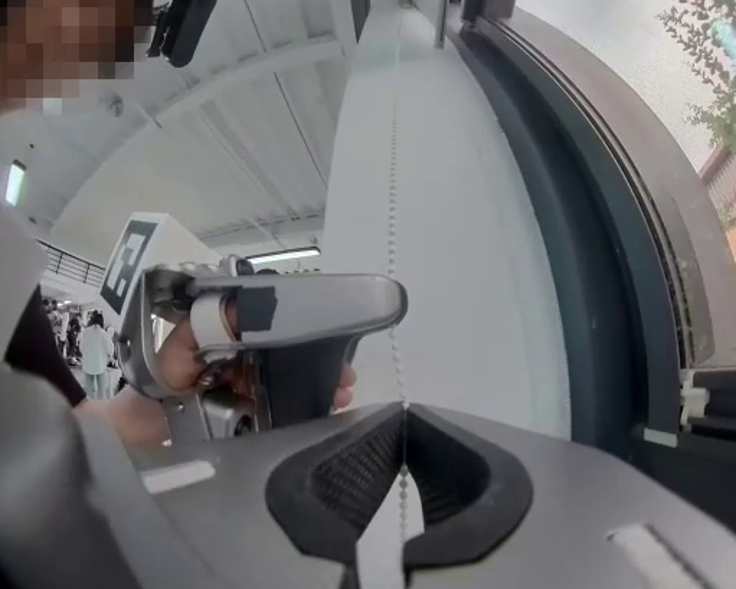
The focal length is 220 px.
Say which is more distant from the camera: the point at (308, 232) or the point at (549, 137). It would be the point at (308, 232).
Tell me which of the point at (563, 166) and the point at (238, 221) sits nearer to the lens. The point at (563, 166) is closer.
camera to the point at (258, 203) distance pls Close to 253.7 cm.
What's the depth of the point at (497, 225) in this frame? Estimated at 18.6 cm.
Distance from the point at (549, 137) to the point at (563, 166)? approx 4.6 cm
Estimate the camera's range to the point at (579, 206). Approximately 14.1 cm.
